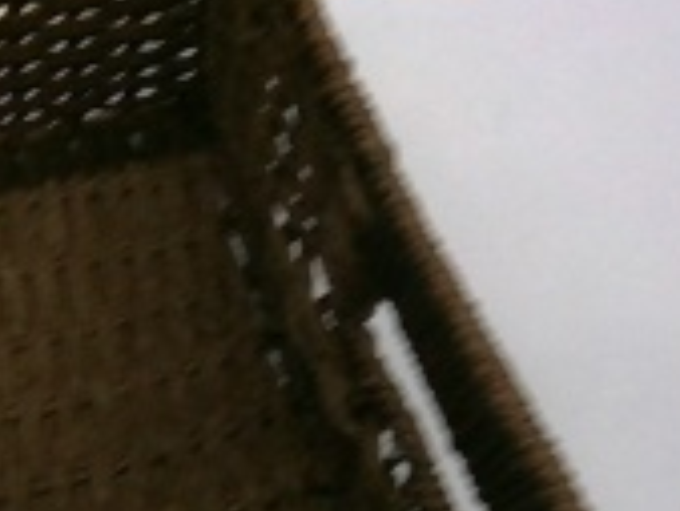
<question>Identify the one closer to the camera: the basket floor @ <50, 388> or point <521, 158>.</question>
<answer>basket floor @ <50, 388></answer>
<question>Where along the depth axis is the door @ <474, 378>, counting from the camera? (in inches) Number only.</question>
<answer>door not found</answer>
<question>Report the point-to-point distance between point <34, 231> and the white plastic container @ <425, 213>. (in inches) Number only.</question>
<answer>no white plastic container visible</answer>
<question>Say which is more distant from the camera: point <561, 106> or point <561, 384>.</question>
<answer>point <561, 106></answer>
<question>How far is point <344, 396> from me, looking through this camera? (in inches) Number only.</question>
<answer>9.6</answer>
